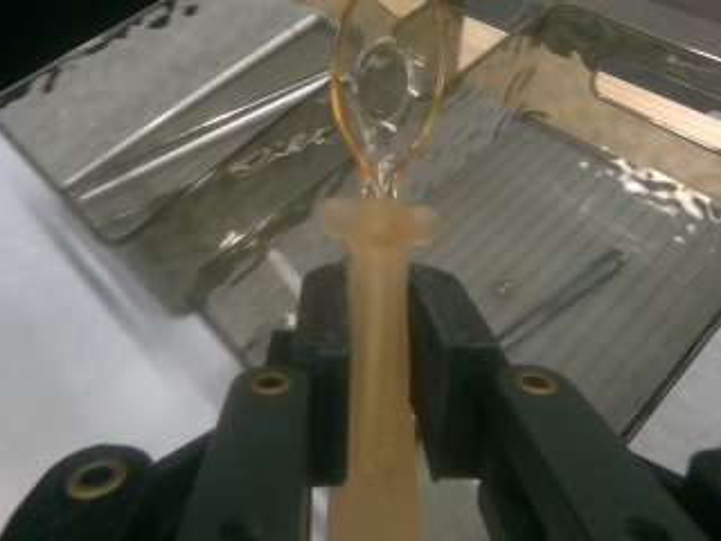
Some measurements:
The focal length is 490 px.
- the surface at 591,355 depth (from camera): 246 millimeters
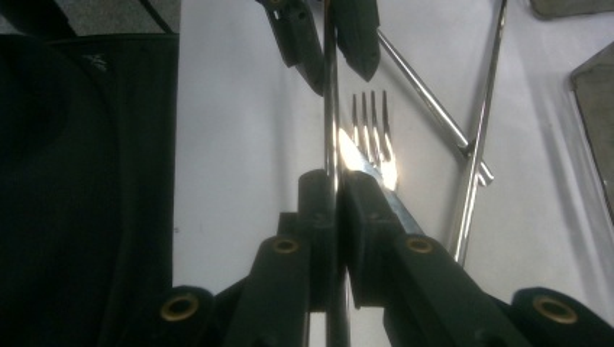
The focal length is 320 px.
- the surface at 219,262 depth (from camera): 172 millimeters
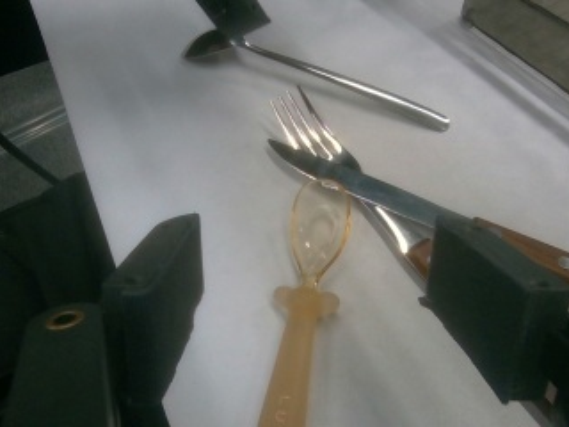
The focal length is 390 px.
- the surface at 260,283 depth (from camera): 174 millimeters
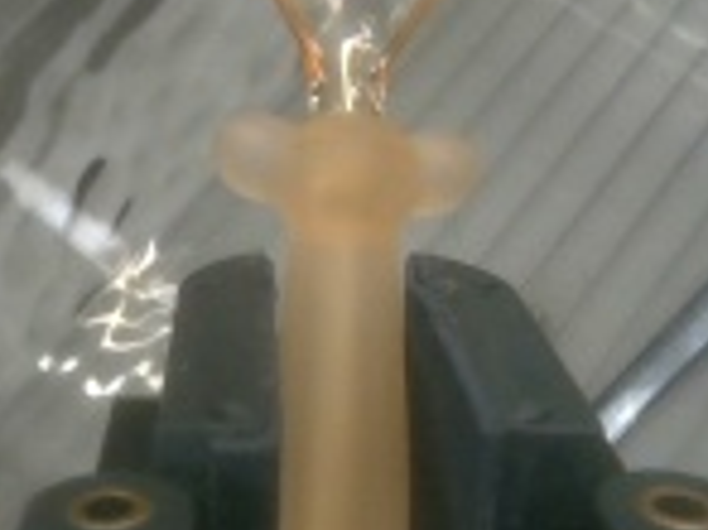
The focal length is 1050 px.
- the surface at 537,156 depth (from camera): 227 millimeters
